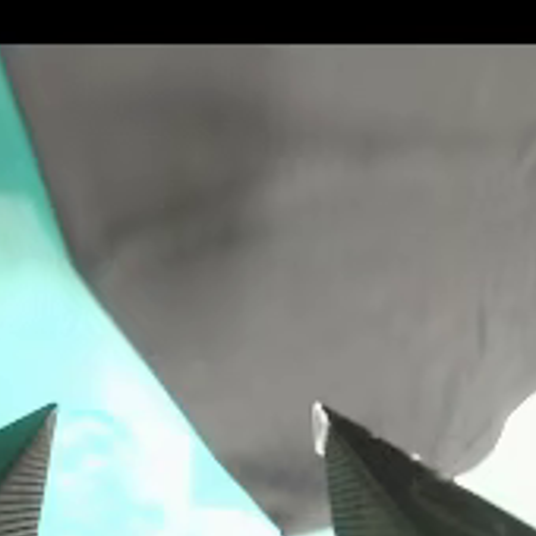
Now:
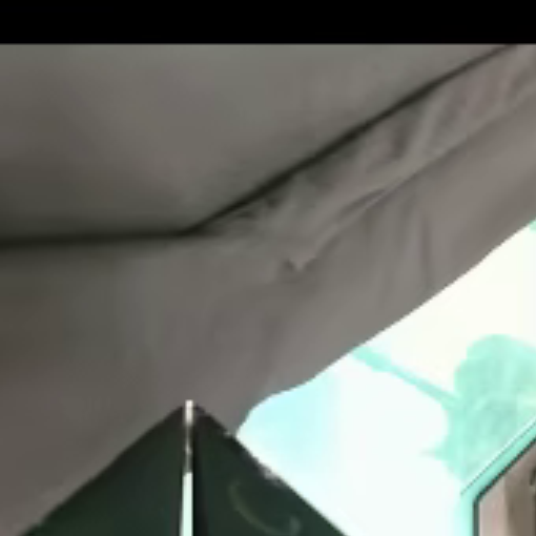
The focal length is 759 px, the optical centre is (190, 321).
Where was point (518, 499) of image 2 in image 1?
out of view
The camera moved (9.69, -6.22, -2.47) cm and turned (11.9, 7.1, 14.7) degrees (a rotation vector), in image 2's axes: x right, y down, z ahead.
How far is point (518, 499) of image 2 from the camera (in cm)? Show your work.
In image 1: out of view, so can't triangulate
Depth by eye ~ 62.1 cm
